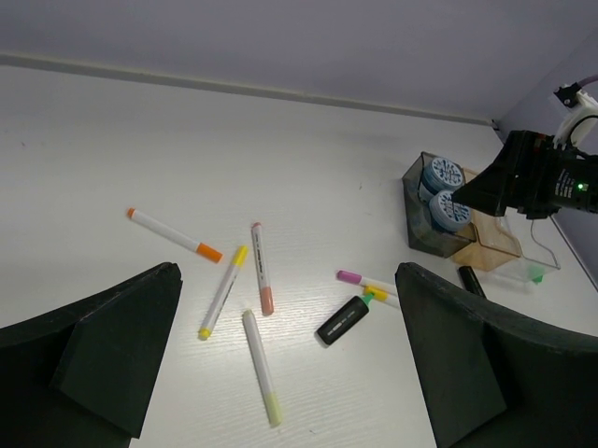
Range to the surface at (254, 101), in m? 0.624 metres
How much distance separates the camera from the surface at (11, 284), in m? 0.351 metres
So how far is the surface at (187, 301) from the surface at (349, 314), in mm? 195 millimetres
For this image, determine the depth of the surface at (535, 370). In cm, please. 6.2 centimetres
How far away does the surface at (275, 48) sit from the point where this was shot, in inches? 24.3 inches
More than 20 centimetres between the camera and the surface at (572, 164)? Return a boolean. true
